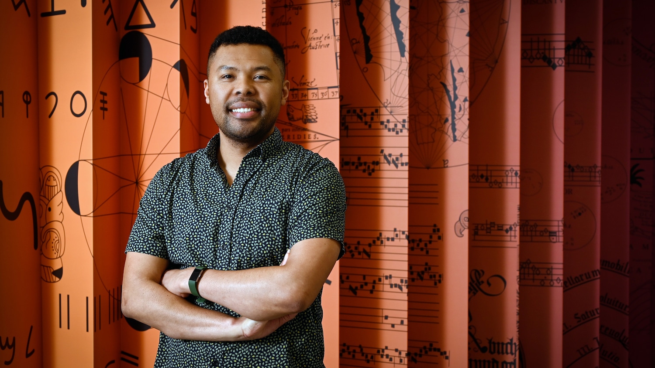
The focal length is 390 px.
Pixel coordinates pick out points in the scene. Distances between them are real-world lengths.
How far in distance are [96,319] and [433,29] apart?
6.82 ft

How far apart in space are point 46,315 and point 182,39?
129 centimetres

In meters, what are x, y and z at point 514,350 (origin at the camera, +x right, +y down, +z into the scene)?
(0.99, 0.89, 2.08)

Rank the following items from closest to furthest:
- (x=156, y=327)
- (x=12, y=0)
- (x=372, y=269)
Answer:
(x=156, y=327), (x=12, y=0), (x=372, y=269)

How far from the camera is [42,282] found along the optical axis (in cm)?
161

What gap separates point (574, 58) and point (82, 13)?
99.1 inches

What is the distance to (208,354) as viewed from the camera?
101 cm

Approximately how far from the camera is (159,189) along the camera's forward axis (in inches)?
44.2

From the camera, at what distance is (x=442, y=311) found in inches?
81.2

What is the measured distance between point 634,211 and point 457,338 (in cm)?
146

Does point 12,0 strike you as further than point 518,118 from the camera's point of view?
No

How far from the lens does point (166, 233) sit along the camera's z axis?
1086mm

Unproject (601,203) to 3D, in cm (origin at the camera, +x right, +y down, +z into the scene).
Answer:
(168, 12, 241)

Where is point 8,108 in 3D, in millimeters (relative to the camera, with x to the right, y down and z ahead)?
(-1176, -280, 1452)

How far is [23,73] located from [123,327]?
1142 mm

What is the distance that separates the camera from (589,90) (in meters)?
2.28

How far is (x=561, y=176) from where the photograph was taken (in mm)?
2154

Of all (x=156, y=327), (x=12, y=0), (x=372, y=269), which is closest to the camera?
(x=156, y=327)

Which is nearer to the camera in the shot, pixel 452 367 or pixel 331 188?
pixel 331 188

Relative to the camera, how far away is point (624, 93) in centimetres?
238

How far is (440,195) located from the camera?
206cm

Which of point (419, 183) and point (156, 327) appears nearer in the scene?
point (156, 327)

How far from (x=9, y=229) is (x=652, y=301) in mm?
3413
